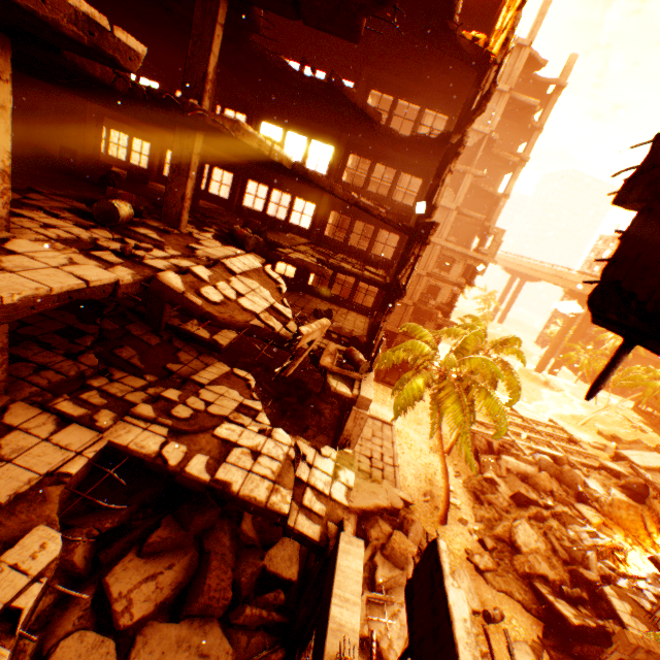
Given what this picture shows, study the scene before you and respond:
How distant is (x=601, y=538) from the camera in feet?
70.0

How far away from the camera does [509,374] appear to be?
81.5 ft

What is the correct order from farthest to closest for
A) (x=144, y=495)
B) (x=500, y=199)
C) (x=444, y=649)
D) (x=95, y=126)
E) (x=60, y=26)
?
(x=500, y=199) > (x=95, y=126) > (x=144, y=495) > (x=60, y=26) > (x=444, y=649)

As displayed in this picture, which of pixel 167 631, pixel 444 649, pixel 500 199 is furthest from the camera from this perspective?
pixel 500 199

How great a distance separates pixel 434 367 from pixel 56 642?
751 inches

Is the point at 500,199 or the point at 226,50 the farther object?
the point at 500,199

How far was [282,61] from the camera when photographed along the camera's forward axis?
36.7 ft

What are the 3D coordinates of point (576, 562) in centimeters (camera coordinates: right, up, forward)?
(1395, -1314, 1864)

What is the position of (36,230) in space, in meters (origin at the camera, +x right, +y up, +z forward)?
(-5.11, 1.73, 5.75)

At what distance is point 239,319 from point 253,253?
228 inches

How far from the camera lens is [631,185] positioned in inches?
80.0

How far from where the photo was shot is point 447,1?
9.05 m

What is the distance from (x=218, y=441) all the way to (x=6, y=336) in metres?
4.20

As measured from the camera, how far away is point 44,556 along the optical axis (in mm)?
4211

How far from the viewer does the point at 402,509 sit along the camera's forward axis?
19125 mm

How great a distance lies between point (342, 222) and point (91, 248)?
31959 mm

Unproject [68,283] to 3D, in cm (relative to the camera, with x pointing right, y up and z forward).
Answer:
(-343, 62, 433)

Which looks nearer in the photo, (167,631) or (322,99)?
(167,631)

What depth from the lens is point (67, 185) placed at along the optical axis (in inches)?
403

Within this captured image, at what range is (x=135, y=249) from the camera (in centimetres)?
675

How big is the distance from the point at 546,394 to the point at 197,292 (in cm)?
7046

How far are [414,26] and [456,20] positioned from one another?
4.80 ft

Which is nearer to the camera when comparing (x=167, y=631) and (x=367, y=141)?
(x=167, y=631)
